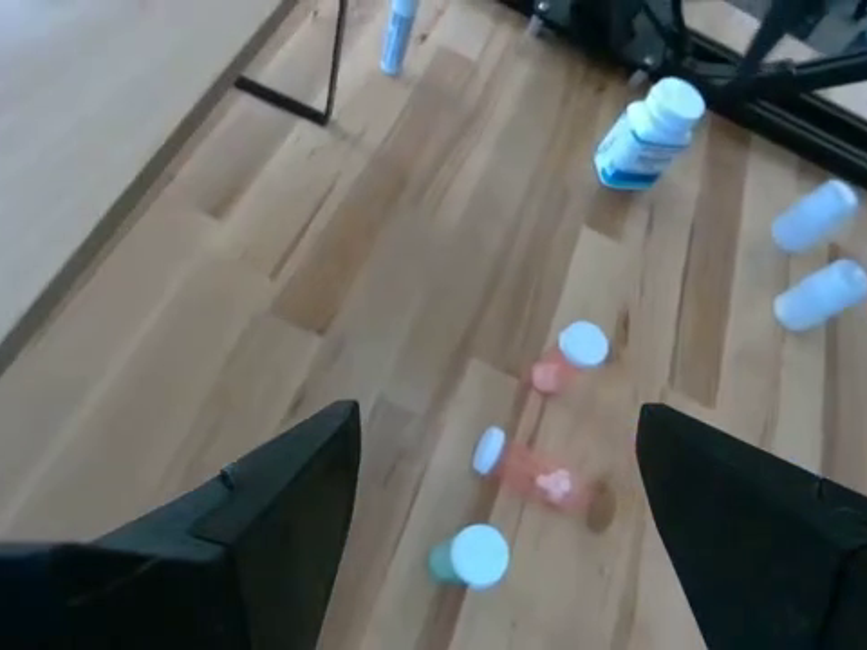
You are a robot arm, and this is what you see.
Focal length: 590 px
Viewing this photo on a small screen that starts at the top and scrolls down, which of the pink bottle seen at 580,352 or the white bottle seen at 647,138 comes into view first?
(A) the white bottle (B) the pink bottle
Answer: (A) the white bottle
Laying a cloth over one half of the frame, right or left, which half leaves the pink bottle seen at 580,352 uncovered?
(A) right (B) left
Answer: (B) left
